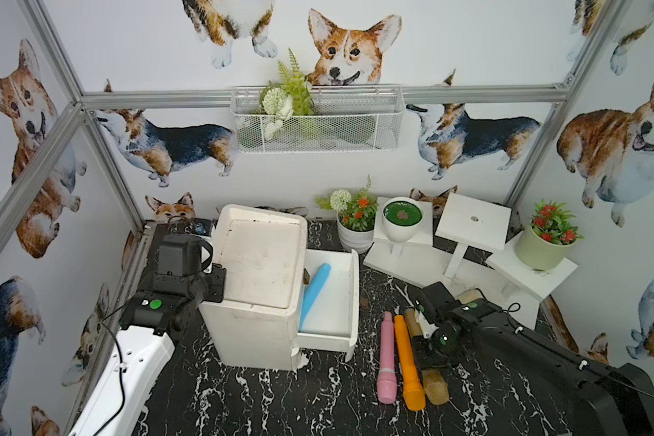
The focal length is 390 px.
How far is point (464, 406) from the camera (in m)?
0.870
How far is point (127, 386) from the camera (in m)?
0.452
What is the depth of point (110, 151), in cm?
105.5
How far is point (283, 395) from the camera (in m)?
0.886
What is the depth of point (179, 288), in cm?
56.4
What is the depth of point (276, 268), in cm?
81.6
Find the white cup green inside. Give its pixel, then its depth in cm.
(401, 217), 92.5 cm
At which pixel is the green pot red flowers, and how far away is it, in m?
(541, 246), 0.845 m
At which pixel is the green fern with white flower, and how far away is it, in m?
(278, 106), 0.835 m
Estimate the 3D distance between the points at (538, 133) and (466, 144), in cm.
18.9
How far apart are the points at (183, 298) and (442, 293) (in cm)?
47.0
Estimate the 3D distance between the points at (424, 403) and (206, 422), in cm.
47.7
